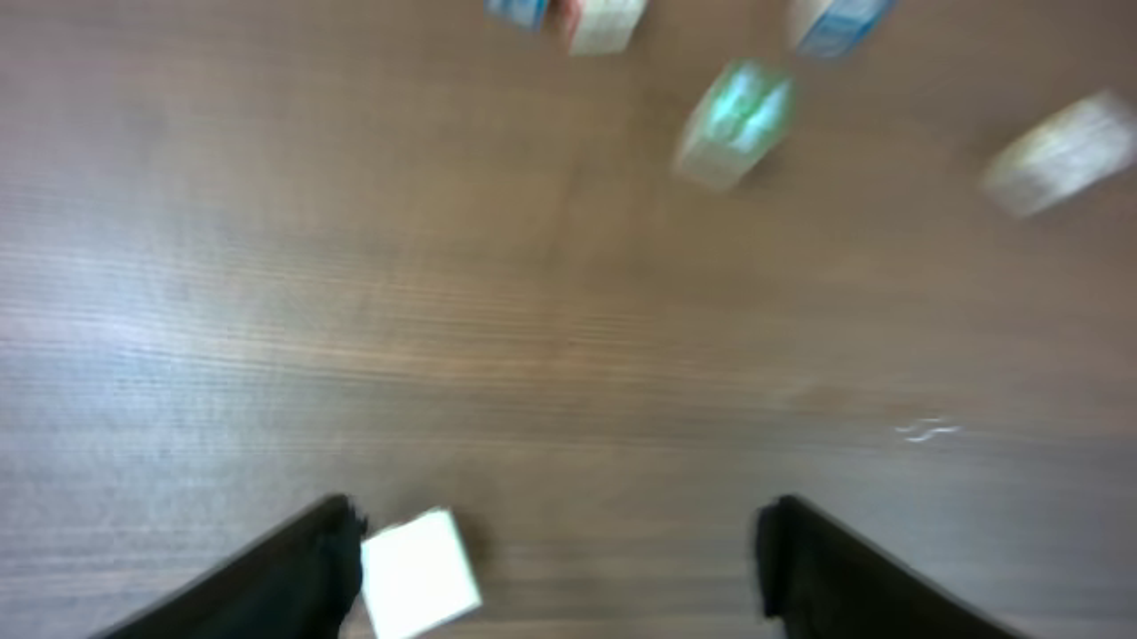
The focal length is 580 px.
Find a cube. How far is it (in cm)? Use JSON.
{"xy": [739, 121], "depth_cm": 24.6}
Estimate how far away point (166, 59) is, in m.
0.234
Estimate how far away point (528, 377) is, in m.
0.229
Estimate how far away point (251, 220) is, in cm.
22.3
